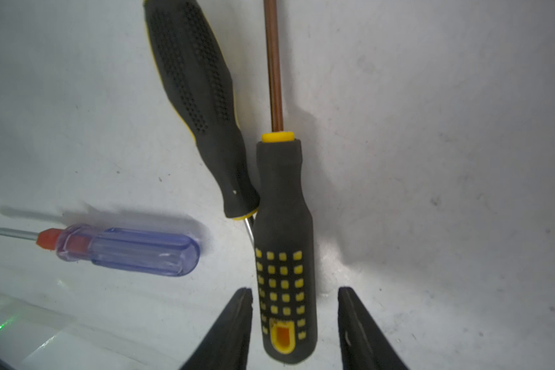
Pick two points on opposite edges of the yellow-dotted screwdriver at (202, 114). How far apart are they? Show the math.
Real size ≈ 2.0 cm
Edges: (185, 122), (234, 102)
Size in pixels = √((234 − 185)² + (122 − 102)²) = 53 px
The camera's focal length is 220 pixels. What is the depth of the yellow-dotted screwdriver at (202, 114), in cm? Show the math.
Depth = focal length × real size / size in pixels = 220 × 2.0 / 53 = 8.3 cm
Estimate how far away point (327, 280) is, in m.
0.112
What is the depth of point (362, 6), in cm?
7.9
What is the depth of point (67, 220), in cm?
14.2
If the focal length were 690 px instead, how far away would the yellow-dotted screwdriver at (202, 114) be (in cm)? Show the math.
Depth = focal length × real size / size in pixels = 690 × 2.0 / 53 = 26.0 cm
